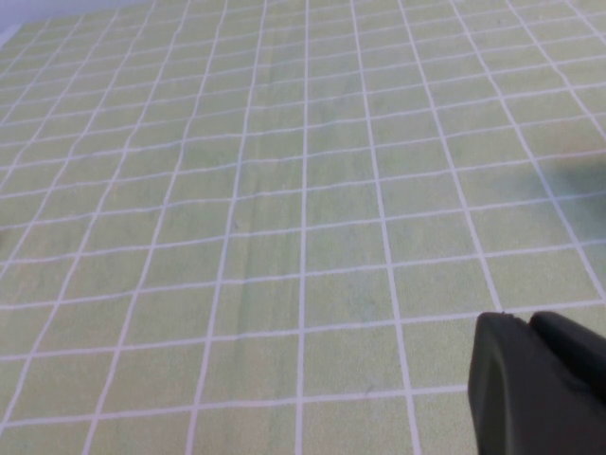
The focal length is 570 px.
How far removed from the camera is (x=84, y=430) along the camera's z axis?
26.5 cm

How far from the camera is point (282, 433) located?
9.68 inches

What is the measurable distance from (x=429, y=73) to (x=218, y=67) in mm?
201

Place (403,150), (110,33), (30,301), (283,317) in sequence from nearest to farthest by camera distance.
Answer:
(283,317), (30,301), (403,150), (110,33)

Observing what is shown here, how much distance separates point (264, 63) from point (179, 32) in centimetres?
15.1

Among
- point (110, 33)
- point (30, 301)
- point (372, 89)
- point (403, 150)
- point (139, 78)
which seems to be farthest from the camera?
point (110, 33)

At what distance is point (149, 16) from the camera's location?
689mm

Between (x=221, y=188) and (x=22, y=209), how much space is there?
14.8 centimetres

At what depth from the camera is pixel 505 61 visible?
46.0 centimetres

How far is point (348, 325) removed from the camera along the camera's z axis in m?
0.284

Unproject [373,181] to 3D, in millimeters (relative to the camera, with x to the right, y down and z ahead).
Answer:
(48, -35, 371)

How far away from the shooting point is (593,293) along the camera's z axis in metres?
0.273

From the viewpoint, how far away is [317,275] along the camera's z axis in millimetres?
315

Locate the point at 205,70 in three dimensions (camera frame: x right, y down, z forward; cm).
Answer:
(-8.8, -15.7, 54.5)

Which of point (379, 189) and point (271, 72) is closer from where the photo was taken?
point (379, 189)

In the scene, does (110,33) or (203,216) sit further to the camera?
(110,33)

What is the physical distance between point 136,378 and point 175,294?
56mm

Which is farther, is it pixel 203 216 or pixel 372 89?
pixel 372 89

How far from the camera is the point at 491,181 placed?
35.0cm

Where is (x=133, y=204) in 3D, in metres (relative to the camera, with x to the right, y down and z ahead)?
(-0.114, -0.022, 0.397)

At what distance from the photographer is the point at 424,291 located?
29.3 cm

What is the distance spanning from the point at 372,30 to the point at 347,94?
121mm

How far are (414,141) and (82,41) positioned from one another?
1.475 feet
